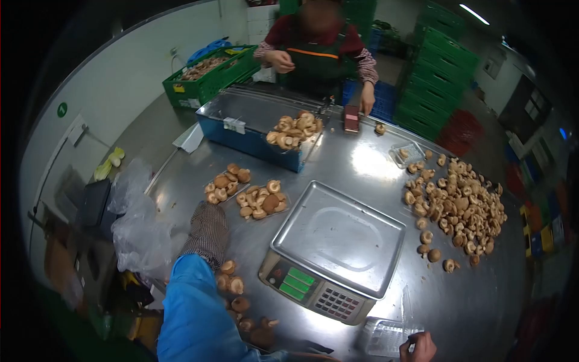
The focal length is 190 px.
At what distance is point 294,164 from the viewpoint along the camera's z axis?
65.7cm

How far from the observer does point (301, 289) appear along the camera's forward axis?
452 millimetres

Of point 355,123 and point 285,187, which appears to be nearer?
point 285,187

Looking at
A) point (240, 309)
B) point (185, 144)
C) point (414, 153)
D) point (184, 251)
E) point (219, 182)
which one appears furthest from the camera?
point (414, 153)

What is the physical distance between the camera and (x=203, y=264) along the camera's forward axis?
0.32 m

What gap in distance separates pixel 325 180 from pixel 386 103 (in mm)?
1717

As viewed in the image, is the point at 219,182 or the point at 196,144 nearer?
the point at 219,182

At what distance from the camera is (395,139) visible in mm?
816

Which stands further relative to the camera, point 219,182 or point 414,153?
point 414,153

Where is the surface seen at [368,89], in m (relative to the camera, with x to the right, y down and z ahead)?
(0.310, -0.457, 0.729)

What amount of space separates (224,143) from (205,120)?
142 millimetres

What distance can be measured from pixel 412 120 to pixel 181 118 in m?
2.10

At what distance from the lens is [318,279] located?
17.54 inches

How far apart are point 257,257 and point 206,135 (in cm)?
62.3

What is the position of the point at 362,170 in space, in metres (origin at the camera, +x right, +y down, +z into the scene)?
(0.255, -0.075, 0.737)

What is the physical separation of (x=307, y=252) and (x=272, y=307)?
0.700ft

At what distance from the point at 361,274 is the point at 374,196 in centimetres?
34.2

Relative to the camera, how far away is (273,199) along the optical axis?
58.4cm

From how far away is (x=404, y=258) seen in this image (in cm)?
54.0

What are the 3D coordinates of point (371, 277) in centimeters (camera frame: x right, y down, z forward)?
(18.6, 23.7, 42.1)

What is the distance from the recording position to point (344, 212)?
1.706 ft

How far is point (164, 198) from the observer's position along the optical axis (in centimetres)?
63.2

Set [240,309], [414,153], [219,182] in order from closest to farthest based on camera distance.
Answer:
[240,309]
[219,182]
[414,153]
